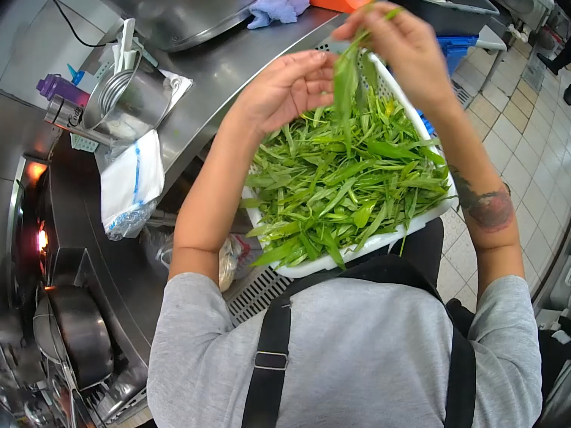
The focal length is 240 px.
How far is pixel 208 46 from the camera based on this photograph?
0.45 meters

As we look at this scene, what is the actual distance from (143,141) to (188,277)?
315 mm

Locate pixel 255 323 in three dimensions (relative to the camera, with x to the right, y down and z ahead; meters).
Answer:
(-0.032, 0.116, 0.228)

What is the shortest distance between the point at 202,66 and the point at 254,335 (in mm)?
642

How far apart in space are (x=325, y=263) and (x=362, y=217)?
0.307ft

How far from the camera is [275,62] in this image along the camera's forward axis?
220 millimetres

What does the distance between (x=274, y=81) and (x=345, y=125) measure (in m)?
0.08

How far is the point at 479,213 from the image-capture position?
21.0 centimetres

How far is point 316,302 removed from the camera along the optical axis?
24.9 centimetres

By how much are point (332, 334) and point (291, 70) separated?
26.7cm

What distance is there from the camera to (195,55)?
48.9cm

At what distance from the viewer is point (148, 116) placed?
39.5 centimetres

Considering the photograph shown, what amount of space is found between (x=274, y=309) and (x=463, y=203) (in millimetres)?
265

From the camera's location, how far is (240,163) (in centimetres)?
27.1

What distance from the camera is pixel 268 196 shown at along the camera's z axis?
16.35 inches

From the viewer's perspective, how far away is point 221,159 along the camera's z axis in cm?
25.9

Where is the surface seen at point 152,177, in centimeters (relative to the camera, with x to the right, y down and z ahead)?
(-24.2, -6.8, 37.5)

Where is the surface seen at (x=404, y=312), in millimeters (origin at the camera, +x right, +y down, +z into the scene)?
(135, 111, 224)
